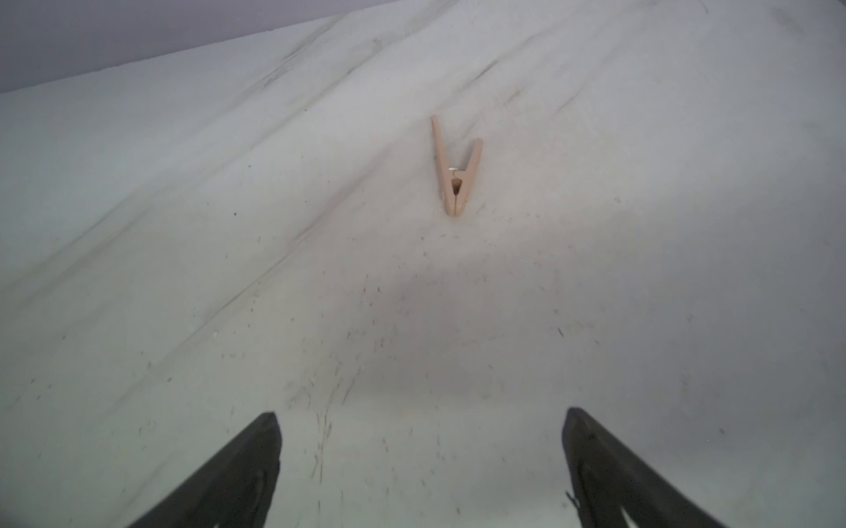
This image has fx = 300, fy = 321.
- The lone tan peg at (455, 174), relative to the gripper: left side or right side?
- right
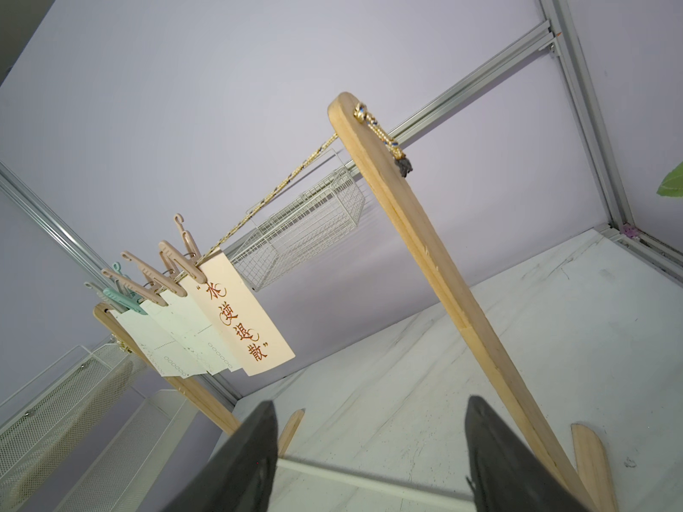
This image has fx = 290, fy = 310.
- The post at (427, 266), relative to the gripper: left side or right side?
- right
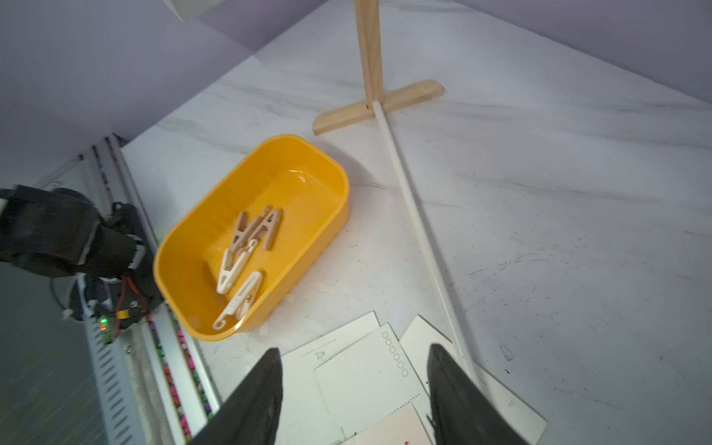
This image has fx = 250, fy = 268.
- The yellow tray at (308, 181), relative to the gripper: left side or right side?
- left
